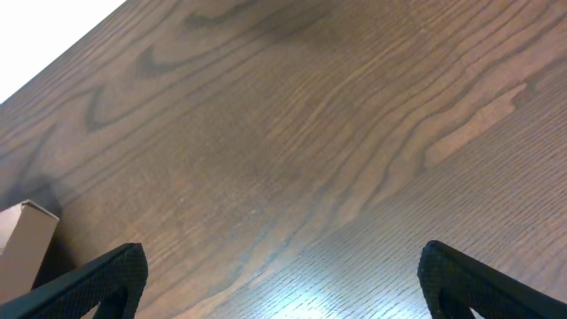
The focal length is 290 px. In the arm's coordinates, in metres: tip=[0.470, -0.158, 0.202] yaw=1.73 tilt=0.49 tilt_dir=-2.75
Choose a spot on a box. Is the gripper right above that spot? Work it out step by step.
Box: pixel (28, 222)
Where the gripper would land: (306, 201)
Gap right in the picture ≈ -0.294 m
Gap up in the picture ≈ -0.025 m
Picture right, in the arm's axes = (cos(yaw), sin(yaw)) = (cos(1.73), sin(1.73)) = (-0.159, 0.987)
Picture up, in the arm's axes = (-sin(yaw), cos(yaw)) = (-0.987, -0.159)
Move = gap right * picture right + gap up * picture up = -0.294 * (-0.159, 0.987) + (-0.025) * (-0.987, -0.159) = (0.071, -0.286) m
Target = tip + move = (0.470, -0.158) + (0.071, -0.286) = (0.541, -0.444) m
Distance to move = sqrt(0.071^2 + (-0.286)^2) = 0.295 m
Lined up (within 0.02 m)? 0.295 >= 0.02, so no
